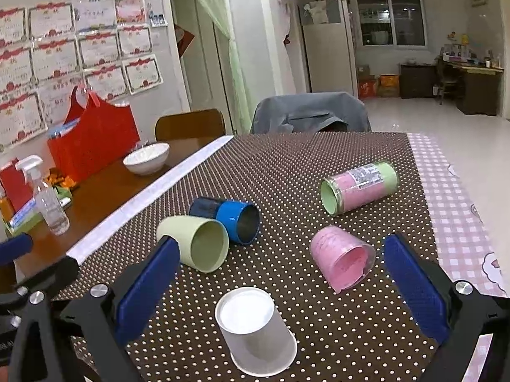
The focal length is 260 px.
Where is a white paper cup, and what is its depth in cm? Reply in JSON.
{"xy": [262, 344], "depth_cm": 17.9}
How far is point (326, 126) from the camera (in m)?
1.022
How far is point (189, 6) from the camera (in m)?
2.090
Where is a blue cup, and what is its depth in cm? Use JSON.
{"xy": [241, 221], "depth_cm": 40.2}
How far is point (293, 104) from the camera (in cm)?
109.8
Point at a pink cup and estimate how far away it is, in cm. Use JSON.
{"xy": [343, 259], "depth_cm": 28.8}
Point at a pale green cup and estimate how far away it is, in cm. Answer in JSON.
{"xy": [202, 240], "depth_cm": 37.5}
